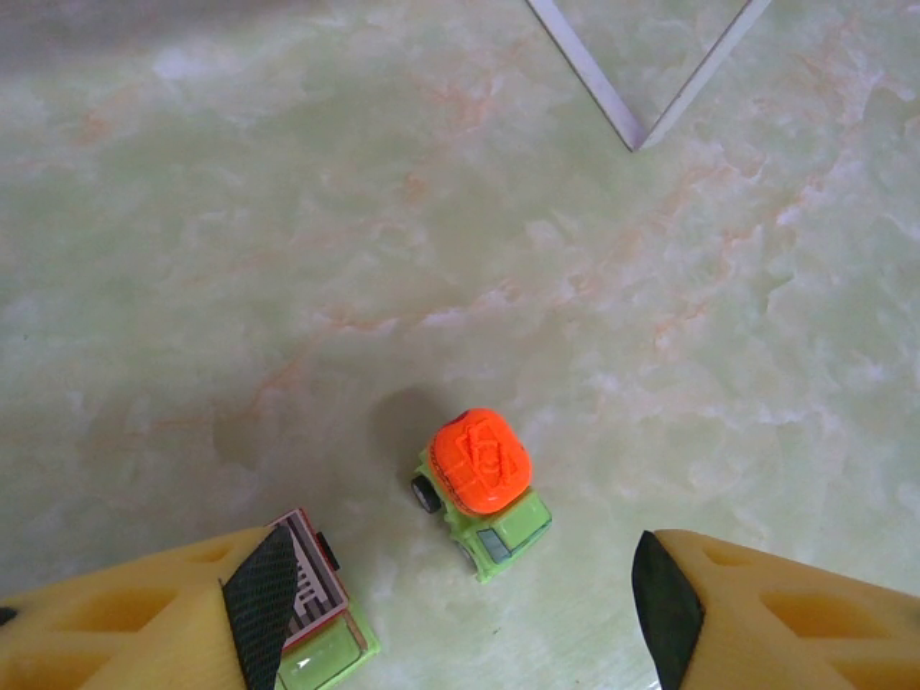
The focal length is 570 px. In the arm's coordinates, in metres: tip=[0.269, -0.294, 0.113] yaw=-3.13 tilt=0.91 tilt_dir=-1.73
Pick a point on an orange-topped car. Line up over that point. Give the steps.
Orange-topped car: pixel (475, 470)
Going straight down, the gripper lands at: (403, 544)
Offset right in the image ≈ 0.015 m
Offset up in the image ≈ 0.019 m
Image right, in the arm's axes = (cos(yaw), sin(yaw)) = (cos(-3.13), sin(-3.13)) = (-1.000, -0.012)
Image up, in the arm's axes = (-sin(yaw), cos(yaw)) = (0.012, -1.000)
Move = offset right * image right + offset up * image up = 0.015 * (-1.000, -0.012) + 0.019 * (0.012, -1.000) = (-0.015, -0.019) m
Goal = tip + move = (0.269, -0.294) + (-0.015, -0.019) = (0.254, -0.313) m
Length of the move = sqrt((-0.015)^2 + (-0.019)^2) = 0.024 m
Lined up before moving (within 0.02 m)? 0.024 >= 0.02, so no
